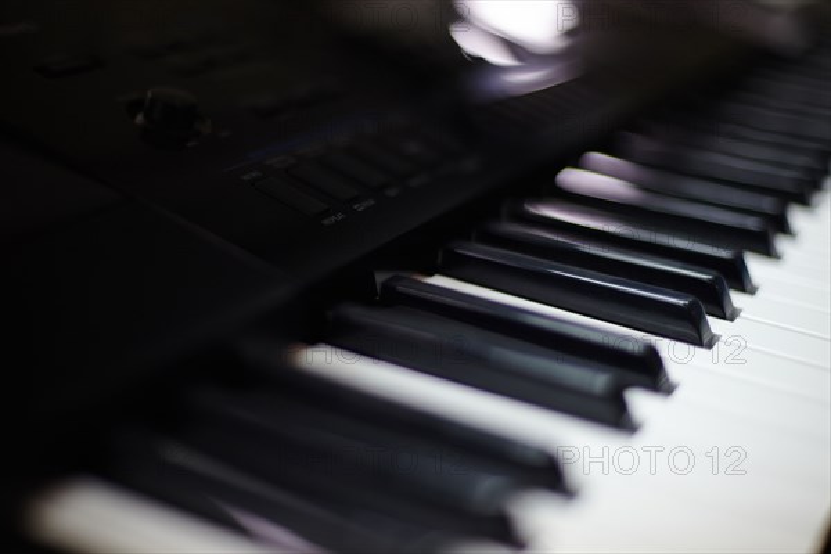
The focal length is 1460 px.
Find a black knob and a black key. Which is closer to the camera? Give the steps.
Black knob: pixel (171, 118), depth ≈ 41.1 cm
Black key: pixel (352, 463), depth ≈ 32.0 cm
Compare the depths: 32.0 < 41.1
Answer: black key
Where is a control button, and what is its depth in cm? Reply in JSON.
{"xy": [291, 195], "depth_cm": 41.6}
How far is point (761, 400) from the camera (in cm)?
39.6
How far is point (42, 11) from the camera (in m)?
0.44
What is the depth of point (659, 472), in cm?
35.1
